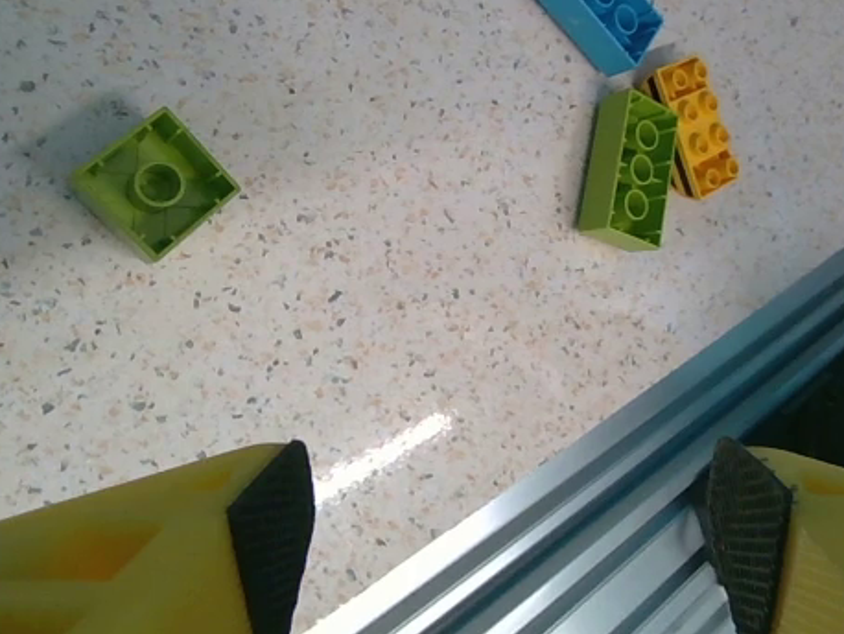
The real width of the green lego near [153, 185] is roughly 3.3 centimeters.
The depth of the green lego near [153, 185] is 20.1 centimeters.
